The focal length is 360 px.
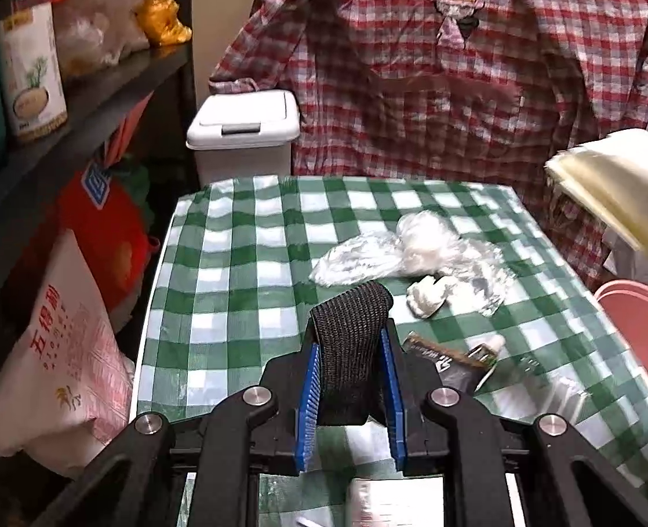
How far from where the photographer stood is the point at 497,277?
0.318 m

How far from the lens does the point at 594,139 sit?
0.465 meters

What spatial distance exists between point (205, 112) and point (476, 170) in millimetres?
574

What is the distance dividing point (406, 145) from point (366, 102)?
0.134 meters

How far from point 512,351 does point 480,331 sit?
0.036m

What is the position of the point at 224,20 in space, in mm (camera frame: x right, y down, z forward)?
(-215, -488, 584)

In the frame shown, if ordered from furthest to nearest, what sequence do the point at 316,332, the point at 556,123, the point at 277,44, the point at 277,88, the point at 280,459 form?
the point at 277,88, the point at 277,44, the point at 556,123, the point at 316,332, the point at 280,459

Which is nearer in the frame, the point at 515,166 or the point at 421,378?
the point at 421,378

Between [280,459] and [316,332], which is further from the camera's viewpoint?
[316,332]

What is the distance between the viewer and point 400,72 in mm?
642

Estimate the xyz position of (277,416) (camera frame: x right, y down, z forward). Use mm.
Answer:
(-11, 36, 78)

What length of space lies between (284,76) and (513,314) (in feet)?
2.064

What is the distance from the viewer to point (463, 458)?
5.9cm

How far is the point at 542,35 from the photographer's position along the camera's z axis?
43.4cm

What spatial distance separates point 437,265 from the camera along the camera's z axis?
1.068ft

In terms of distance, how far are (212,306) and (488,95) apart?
2.027 ft

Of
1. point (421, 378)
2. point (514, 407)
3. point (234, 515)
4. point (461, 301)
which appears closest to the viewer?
point (234, 515)

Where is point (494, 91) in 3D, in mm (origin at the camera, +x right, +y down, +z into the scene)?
(325, -328, 572)

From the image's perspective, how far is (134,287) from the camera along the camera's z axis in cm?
51.2

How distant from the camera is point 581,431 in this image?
0.701 feet

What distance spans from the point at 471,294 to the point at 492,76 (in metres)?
0.488

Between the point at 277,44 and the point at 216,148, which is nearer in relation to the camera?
the point at 216,148

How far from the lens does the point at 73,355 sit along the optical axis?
294 mm
